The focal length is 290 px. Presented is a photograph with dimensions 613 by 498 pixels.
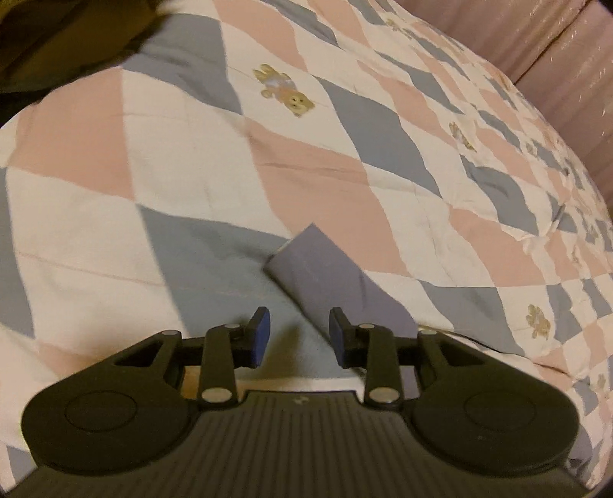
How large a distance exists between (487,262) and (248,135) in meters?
0.32

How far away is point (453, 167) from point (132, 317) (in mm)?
420

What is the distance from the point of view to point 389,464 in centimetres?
4.1

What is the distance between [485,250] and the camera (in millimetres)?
323

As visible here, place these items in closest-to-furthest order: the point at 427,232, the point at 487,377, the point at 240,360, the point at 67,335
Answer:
the point at 487,377 < the point at 240,360 < the point at 67,335 < the point at 427,232

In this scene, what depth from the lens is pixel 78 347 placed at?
14.2 cm

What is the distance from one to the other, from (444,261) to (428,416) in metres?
0.28

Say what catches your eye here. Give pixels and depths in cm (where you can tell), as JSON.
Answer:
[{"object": "pink curtain", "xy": [555, 46]}, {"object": "quilt", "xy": [191, 161], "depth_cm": 21.4}, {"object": "garment", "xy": [326, 276]}]

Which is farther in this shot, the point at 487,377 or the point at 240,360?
the point at 240,360

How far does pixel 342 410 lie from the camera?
5.7cm

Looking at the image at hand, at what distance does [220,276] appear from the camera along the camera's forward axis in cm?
20.0

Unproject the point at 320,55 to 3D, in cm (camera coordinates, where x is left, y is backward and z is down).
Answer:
(-2.2, -33.2, -26.9)

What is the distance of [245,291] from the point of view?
7.98 inches

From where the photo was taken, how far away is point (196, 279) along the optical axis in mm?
193

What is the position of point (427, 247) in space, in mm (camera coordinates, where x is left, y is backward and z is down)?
(-134, -293, -3)

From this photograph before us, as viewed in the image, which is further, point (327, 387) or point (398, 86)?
point (398, 86)

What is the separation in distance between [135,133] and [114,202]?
63 millimetres

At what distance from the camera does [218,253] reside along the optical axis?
204 millimetres
